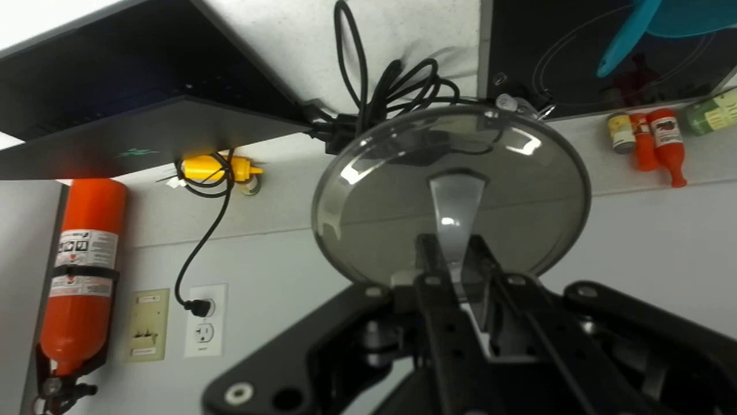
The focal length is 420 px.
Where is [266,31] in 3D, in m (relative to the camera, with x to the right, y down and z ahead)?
(-0.102, -0.173, 0.415)

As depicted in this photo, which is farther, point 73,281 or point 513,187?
point 73,281

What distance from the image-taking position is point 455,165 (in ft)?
0.527

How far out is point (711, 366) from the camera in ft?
0.303

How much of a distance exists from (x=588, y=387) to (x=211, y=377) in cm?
68.9

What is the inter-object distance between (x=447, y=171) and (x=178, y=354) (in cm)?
66.6

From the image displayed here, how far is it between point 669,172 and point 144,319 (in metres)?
0.835

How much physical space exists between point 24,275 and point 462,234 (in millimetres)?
829

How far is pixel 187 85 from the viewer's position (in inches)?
18.07

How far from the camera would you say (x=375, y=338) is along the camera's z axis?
0.392 ft

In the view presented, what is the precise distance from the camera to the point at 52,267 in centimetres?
75.7

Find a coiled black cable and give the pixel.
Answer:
[403, 86]

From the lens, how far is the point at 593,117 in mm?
595

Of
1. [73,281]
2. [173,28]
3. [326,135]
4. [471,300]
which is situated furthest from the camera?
[73,281]

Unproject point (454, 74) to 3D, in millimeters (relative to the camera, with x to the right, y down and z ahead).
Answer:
(98, -156, 490)

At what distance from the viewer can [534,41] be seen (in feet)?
1.431

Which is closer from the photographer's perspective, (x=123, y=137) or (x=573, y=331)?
(x=573, y=331)

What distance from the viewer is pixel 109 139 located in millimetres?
410

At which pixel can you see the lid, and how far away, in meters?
[379, 214], 0.176 meters
